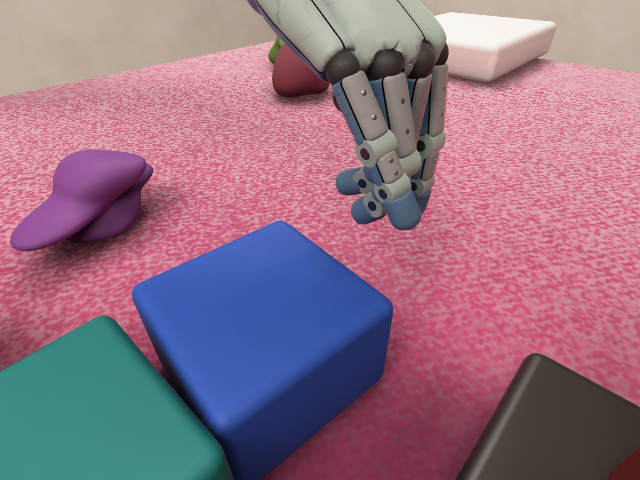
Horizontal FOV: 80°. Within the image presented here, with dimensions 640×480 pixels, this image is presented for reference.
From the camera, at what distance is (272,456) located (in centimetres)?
15.8

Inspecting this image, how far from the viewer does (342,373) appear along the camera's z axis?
0.538 ft

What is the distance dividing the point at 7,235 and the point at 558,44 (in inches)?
145.92

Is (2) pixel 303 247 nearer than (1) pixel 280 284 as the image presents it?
No

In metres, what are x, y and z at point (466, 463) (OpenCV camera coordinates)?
(0.049, 0.074, 0.127)

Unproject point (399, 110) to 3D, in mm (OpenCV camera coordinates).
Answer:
(30, -49, 143)

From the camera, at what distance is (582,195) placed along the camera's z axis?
35.0cm

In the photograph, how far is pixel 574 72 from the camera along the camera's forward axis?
0.680 metres

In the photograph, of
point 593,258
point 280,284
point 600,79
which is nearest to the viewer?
point 280,284

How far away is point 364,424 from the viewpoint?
185mm

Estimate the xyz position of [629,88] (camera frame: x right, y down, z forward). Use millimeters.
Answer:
(490, -240, 603)

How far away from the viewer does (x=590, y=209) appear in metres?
0.331

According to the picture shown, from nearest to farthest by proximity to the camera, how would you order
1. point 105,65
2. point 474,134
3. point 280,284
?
1. point 280,284
2. point 474,134
3. point 105,65

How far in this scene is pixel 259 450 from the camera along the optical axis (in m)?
0.148

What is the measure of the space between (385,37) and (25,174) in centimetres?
41.6

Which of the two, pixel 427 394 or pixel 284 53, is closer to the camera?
pixel 427 394

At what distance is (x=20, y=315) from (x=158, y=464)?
190 millimetres

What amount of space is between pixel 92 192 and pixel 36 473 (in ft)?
0.686

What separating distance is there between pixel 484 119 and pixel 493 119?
0.039 feet

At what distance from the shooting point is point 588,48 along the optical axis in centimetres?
284.4

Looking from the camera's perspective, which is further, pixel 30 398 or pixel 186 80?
pixel 186 80

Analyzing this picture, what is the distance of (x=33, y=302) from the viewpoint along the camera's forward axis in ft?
0.821

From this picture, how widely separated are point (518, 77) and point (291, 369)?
27.83 inches
